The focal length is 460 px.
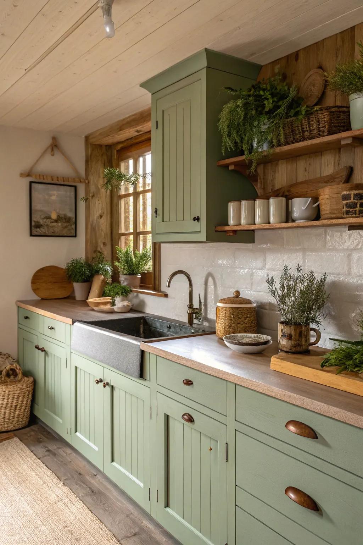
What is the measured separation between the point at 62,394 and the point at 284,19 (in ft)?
8.58

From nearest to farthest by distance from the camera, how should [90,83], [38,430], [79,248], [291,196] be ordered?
1. [291,196]
2. [90,83]
3. [38,430]
4. [79,248]

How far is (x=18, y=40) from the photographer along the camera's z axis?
7.49 ft

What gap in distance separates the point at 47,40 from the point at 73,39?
0.44ft

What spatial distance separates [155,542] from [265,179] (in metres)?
1.88

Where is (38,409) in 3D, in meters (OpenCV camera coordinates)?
(-1.12, 1.07, 3.57)

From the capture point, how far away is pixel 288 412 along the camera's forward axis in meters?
1.47

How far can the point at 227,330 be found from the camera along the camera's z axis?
91.4 inches

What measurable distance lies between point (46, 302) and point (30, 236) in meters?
0.60

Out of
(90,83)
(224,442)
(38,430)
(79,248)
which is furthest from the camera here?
(79,248)

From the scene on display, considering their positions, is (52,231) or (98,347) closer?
(98,347)

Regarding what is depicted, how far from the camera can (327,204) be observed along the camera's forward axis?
185 centimetres

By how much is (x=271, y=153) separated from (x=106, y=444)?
5.97 ft

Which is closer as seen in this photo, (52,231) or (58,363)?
(58,363)

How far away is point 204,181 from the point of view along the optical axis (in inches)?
91.1

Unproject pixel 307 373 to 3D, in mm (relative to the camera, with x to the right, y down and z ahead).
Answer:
(440, 351, 1587)

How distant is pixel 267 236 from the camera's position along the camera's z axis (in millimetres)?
2393

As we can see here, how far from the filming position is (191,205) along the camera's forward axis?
7.89 feet

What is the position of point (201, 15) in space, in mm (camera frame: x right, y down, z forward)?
(88, -1129, 2008)

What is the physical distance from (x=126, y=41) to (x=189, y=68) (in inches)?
13.5

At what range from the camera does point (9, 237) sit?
385 cm

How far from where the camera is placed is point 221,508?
1777 mm

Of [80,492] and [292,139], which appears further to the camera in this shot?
[80,492]
